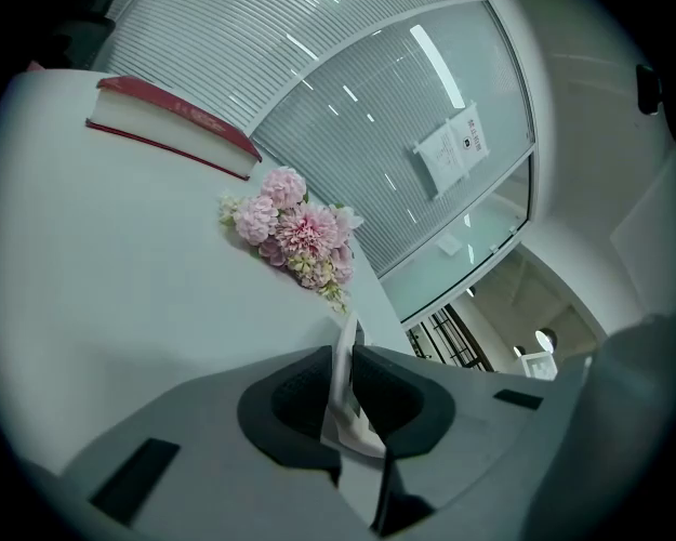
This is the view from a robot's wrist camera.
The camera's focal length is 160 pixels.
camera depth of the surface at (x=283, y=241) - 151 mm
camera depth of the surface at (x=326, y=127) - 537 mm
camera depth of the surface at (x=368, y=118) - 535 mm
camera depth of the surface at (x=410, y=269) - 2085 mm
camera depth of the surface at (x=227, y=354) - 85 mm
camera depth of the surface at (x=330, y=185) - 707 mm
